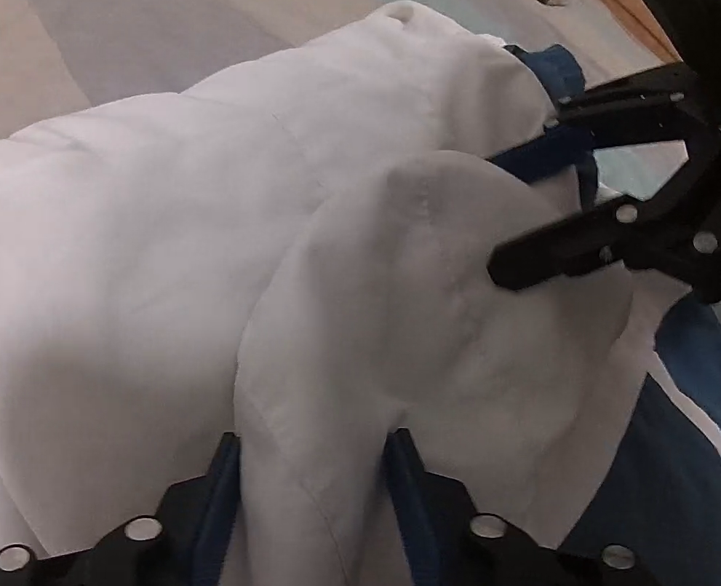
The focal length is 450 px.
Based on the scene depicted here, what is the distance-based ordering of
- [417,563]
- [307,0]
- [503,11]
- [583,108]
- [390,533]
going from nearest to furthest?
[417,563], [390,533], [583,108], [307,0], [503,11]

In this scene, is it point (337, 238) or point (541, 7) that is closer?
point (337, 238)

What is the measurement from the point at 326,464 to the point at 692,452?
25.9 centimetres

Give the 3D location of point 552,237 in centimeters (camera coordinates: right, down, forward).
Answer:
(6.7, -2.0, 14.8)

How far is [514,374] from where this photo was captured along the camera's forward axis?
152 mm

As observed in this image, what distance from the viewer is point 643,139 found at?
177mm

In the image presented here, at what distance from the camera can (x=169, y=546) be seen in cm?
6.5

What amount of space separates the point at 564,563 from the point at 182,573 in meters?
0.068

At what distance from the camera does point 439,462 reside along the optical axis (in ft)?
0.410

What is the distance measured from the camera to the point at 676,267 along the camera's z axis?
12.0 centimetres

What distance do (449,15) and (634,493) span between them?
0.443 m

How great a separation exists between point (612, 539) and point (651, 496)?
42 mm

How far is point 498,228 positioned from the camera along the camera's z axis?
6.29 inches

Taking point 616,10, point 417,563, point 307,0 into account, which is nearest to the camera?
point 417,563

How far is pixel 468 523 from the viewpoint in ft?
0.246

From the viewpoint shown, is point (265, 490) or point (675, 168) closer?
point (265, 490)

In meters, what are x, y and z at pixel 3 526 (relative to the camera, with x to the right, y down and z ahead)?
(-0.124, 0.079, 0.104)

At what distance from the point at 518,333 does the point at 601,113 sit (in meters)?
0.115

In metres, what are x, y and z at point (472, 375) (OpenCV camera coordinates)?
(0.038, 0.027, 0.146)

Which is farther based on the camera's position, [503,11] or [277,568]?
[503,11]

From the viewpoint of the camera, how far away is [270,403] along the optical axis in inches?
4.19

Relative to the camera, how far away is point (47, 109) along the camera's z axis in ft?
0.638

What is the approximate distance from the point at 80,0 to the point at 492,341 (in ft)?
1.195
